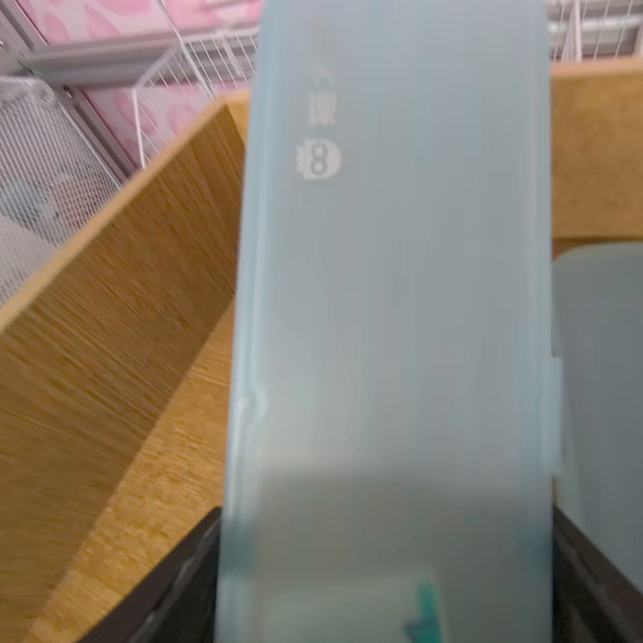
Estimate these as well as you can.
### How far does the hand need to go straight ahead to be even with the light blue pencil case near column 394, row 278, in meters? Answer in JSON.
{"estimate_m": 0.008}

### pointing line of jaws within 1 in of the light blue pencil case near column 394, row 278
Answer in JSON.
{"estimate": false}

